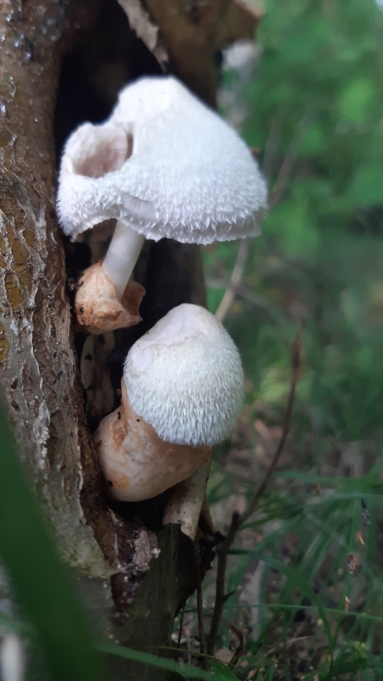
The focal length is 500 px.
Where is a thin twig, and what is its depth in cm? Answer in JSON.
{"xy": [253, 504], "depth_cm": 23.5}
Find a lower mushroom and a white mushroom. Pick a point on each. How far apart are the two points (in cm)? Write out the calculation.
Lower mushroom: pixel (171, 408), depth ≈ 20.8 cm
White mushroom: pixel (159, 176), depth ≈ 21.1 cm
Offset in the image plane ≈ 9.7 cm
Depth offset = 21.1 − 20.8 = 0.3 cm
Straight-line distance = √(offset in the image plane² + depth offset²) = √(9.7² + 0.3²) = 9.7 cm
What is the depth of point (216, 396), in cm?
21.1
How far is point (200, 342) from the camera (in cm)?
21.9
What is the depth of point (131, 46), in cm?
32.4
